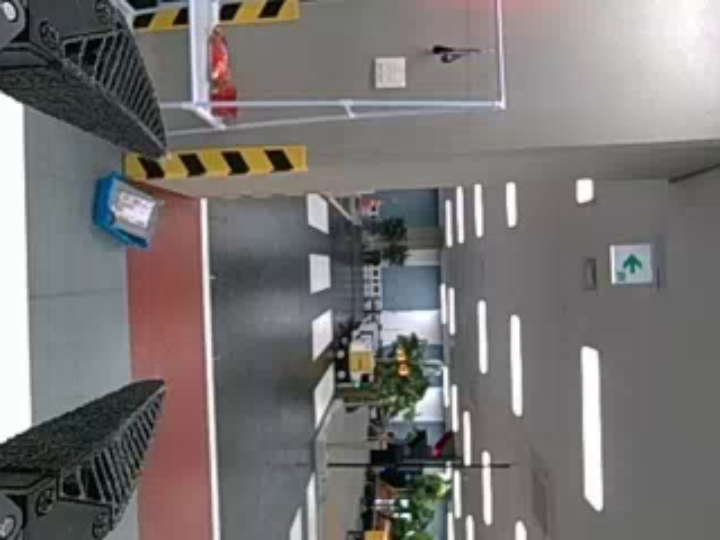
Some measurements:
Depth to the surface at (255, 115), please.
~2.003m.
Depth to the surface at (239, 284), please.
~3.648m.
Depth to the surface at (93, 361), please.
~1.831m.
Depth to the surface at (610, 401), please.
~3.522m.
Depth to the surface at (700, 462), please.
~2.509m.
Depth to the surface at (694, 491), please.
~2.575m.
